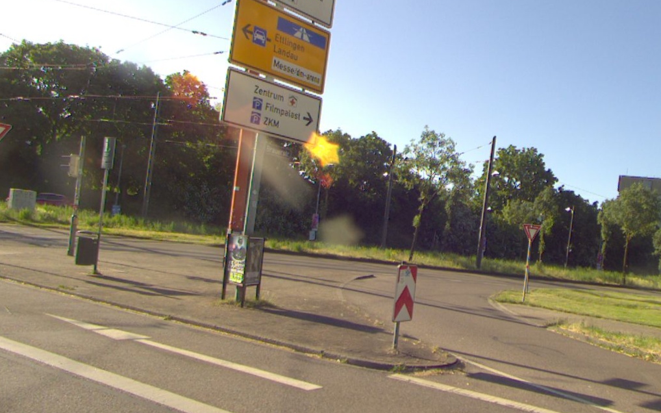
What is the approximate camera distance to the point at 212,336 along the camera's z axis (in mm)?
9327

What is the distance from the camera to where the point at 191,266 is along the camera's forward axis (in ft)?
71.1

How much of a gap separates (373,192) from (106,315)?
58.7m

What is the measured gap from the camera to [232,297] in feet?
45.1

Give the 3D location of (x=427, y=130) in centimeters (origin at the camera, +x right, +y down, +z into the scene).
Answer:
(586, -436, 3814)

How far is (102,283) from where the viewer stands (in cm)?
1416

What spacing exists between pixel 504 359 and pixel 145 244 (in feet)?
77.3

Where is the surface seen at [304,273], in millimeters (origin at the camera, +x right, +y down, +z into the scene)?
(-916, 2418, 23976)

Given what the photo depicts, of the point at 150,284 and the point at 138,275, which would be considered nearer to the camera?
the point at 150,284

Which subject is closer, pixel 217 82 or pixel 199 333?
pixel 199 333

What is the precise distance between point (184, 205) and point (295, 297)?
161 feet

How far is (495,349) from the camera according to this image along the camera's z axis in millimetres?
10634

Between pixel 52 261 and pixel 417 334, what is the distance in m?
11.7

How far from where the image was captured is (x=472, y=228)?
78.3m

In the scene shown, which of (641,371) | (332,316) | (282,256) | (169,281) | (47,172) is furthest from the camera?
(47,172)

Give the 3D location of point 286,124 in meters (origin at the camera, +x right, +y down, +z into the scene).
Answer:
(-0.79, -1.47, 12.30)

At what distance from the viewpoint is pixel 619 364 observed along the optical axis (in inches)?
421

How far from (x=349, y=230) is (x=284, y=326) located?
58104 millimetres

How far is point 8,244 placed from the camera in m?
22.6

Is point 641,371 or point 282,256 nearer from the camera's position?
point 641,371

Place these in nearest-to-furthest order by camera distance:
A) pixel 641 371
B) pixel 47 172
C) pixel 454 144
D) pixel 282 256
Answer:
pixel 641 371 < pixel 282 256 < pixel 454 144 < pixel 47 172

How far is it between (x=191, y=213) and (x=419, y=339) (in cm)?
5388

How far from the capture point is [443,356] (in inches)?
352
